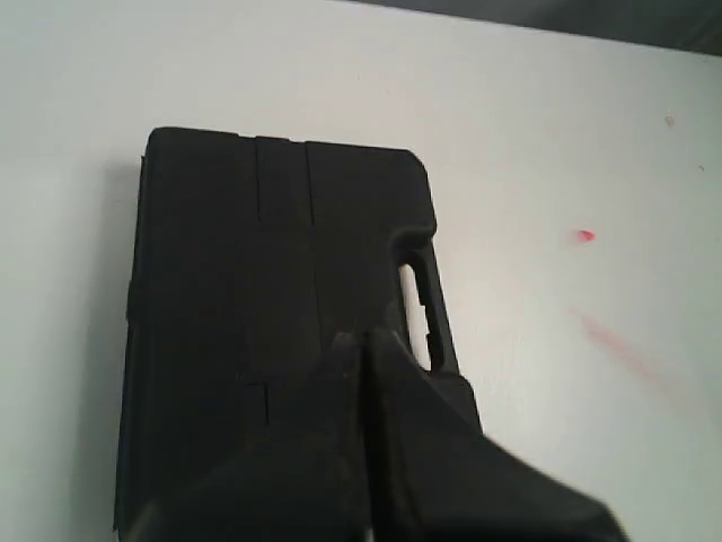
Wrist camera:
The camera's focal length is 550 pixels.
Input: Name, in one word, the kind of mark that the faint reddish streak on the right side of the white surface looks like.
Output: Smear
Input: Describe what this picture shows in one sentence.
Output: A black plastic case with a built-in handle lies on a white surface that has a few reddish marks, with a dark, blurry gripper at the bottom of the view.
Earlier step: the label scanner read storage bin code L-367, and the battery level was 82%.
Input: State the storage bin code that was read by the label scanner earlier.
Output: The storage bin code was L-367.
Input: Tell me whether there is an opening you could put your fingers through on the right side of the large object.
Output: Yes, there is a handle opening on its right side.
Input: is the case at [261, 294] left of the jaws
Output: Yep
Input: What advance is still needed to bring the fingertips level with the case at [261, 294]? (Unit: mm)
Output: About 211 millimetres.
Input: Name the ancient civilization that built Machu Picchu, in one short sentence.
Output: Machu Picchu was built by the Inca.
